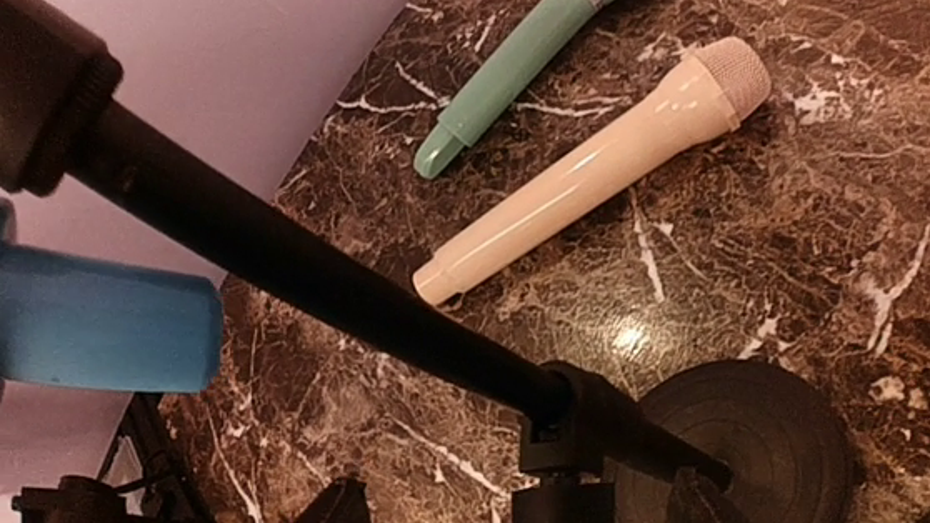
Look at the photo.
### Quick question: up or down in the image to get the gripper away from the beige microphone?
Down

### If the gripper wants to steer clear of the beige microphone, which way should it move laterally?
Left

